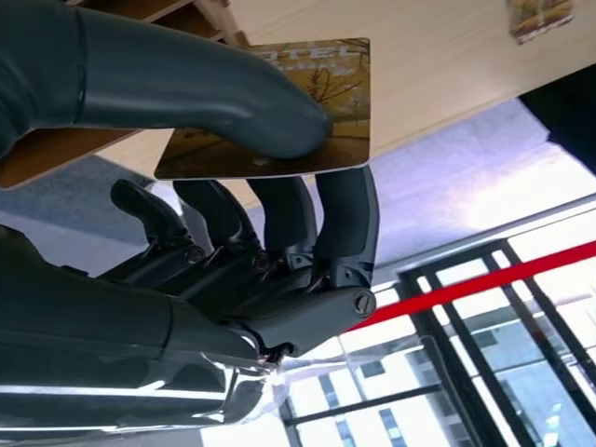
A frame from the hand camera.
> What depth does the camera see pixel (51, 154) at? Tell me briefly.
Estimated at 0.363 m.
> Say the depth of pixel (110, 137). Tell me briefly.
Looks like 0.349 m.
> please estimate depth for pixel (67, 155)
Tell me briefly.
About 0.358 m from the camera.
> Looking at this photo, what's the depth of pixel (104, 137)? Tell me briefly.
That's 0.351 m.
> Could you tell me how far apart pixel (51, 154) and pixel (67, 155) really are? Tell me briefly.
I get 0.018 m.
